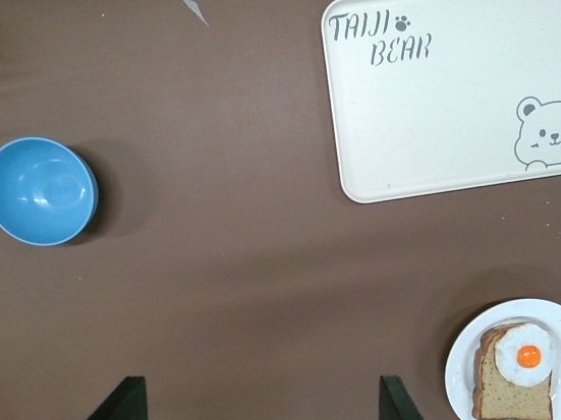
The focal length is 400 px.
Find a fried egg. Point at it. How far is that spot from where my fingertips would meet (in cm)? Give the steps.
Where the fingertips would meet: at (264, 384), depth ≈ 16.4 cm
Fried egg: at (522, 352), depth ≈ 56.0 cm
Ahead = object depth − fingertip depth = 56.0 − 16.4 = 39.6 cm
Right of the fingertips ≈ 34.4 cm
Down from the fingertips ≈ 10.5 cm
Distance = √(ahead² + right² + down²) = √(39.6² + 34.4² + 10.5²) = 53.5 cm
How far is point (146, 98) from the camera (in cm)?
52.4
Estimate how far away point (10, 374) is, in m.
0.583
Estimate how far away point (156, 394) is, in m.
0.593
